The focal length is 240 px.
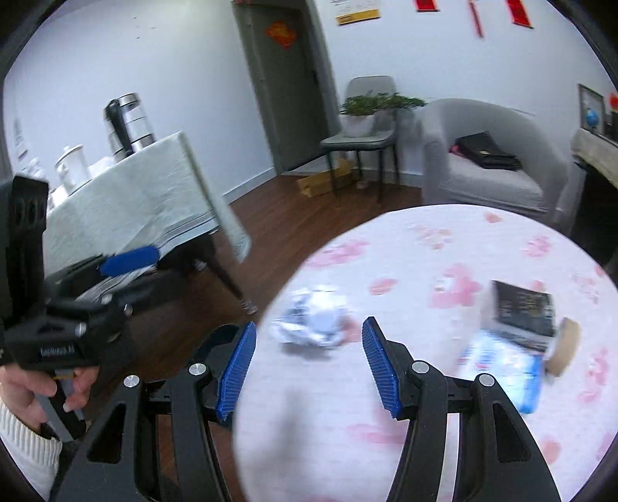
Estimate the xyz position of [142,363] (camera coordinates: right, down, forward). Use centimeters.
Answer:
(-74.8, 46.5, 80.6)

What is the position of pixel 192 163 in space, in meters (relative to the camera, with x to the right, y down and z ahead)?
(-0.304, -0.255, 0.532)

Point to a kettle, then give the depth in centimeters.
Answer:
(128, 124), 44.7 centimeters

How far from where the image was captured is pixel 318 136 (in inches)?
101.39

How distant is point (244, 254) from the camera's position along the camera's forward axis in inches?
27.61

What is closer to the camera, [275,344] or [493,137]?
[275,344]

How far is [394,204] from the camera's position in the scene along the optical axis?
139.9cm

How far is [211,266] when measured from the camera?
30.76 inches

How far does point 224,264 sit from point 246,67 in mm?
1890

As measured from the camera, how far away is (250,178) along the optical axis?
2154 millimetres

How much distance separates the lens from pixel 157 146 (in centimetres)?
45.1

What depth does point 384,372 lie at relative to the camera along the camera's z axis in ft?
0.257

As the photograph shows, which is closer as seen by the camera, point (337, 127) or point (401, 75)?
point (401, 75)

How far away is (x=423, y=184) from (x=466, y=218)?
2.548 ft

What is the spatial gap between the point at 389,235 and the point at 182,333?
982mm

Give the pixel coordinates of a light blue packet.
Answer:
[502,367]

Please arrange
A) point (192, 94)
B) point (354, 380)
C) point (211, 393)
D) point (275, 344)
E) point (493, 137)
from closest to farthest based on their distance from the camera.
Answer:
point (211, 393)
point (354, 380)
point (275, 344)
point (493, 137)
point (192, 94)

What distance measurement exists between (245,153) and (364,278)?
2148 mm

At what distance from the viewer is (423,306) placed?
0.645 ft
